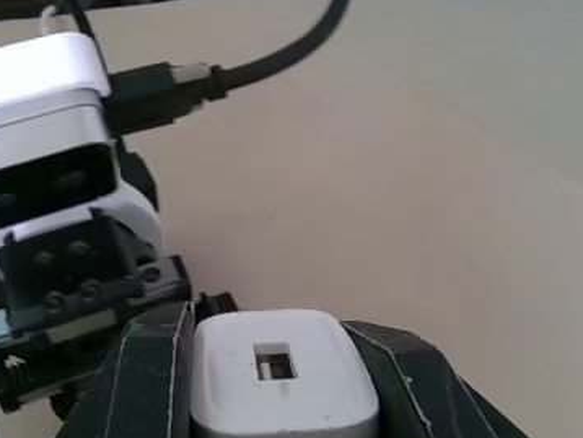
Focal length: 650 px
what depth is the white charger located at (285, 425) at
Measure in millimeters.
70

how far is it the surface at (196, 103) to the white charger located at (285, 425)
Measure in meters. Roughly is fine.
0.13

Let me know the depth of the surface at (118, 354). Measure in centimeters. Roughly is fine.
7

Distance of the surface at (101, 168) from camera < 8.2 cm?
no

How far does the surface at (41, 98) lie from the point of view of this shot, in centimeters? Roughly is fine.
14

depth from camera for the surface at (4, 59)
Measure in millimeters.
141

